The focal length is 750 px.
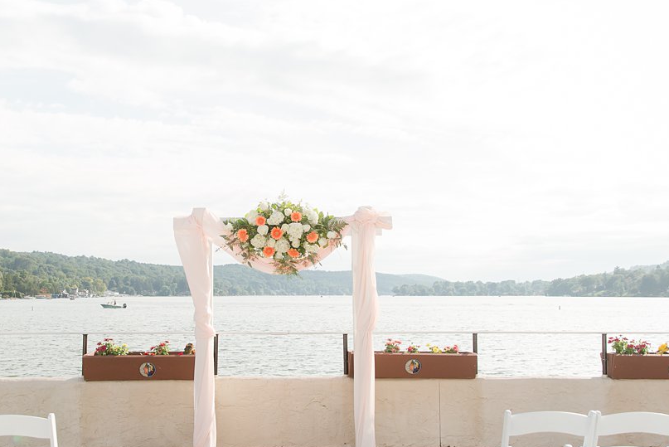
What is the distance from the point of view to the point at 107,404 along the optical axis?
655 cm

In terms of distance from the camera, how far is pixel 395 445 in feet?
22.2

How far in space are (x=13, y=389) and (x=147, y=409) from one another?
1.20 m

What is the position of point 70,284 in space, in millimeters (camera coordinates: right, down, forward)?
(-12030, 2808, 33699)

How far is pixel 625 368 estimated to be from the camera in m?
7.02

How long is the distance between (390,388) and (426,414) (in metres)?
0.40

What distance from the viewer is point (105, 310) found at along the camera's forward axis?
46.2 m

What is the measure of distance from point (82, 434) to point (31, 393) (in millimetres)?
584

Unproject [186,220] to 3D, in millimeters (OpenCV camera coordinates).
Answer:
(-1233, -23, 6199)

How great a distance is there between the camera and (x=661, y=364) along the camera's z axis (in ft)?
23.1

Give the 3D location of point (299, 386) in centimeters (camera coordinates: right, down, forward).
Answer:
(-31, 144, 665)

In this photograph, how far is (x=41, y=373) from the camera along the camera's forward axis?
1086 inches

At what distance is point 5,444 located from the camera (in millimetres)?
6484

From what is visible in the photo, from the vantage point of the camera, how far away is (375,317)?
20.7ft

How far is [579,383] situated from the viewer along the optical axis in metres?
6.97
